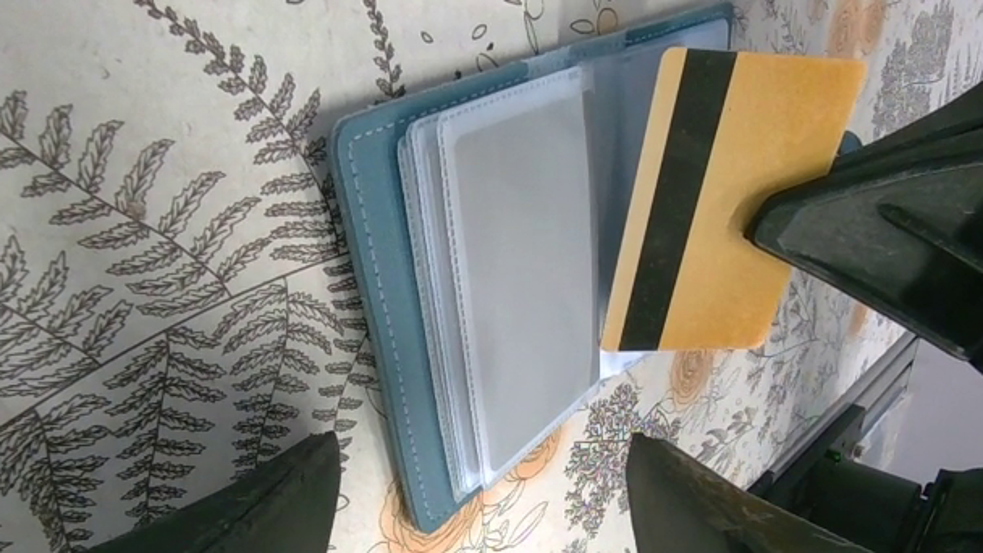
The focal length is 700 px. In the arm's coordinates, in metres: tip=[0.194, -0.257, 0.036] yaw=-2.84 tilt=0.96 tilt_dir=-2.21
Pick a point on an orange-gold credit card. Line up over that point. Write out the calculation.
Orange-gold credit card: pixel (721, 198)
Where the gripper would land: (419, 425)
Gap right in the picture: about 0.081 m
Gap up in the picture: about 0.047 m
Picture right, in the arm's axes = (cos(yaw), sin(yaw)) = (cos(-2.84), sin(-2.84)) = (-0.955, -0.297)
Picture up, in the arm's axes = (-sin(yaw), cos(yaw)) = (0.297, -0.955)
Move = gap right * picture right + gap up * picture up = 0.081 * (-0.955, -0.297) + 0.047 * (0.297, -0.955) = (-0.063, -0.069) m
Goal = tip + move = (0.194, -0.257) + (-0.063, -0.069) = (0.131, -0.326) m
Distance to move = sqrt((-0.063)^2 + (-0.069)^2) = 0.093 m
Already lined up (within 0.02 m)? 0.093 >= 0.02, so no
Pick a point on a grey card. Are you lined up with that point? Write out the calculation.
Grey card: pixel (519, 246)
Where the gripper would land: (419, 425)
Gap right in the picture: about 0.029 m
Gap up in the picture: about 0.038 m
Picture right, in the arm's axes = (cos(yaw), sin(yaw)) = (cos(-2.84), sin(-2.84)) = (-0.955, -0.297)
Picture up, in the arm's axes = (-sin(yaw), cos(yaw)) = (0.297, -0.955)
Move = gap right * picture right + gap up * picture up = 0.029 * (-0.955, -0.297) + 0.038 * (0.297, -0.955) = (-0.016, -0.045) m
Goal = tip + move = (0.194, -0.257) + (-0.016, -0.045) = (0.178, -0.302) m
Distance to move = sqrt((-0.016)^2 + (-0.045)^2) = 0.048 m
Lined up (within 0.02 m)? 0.048 >= 0.02, so no
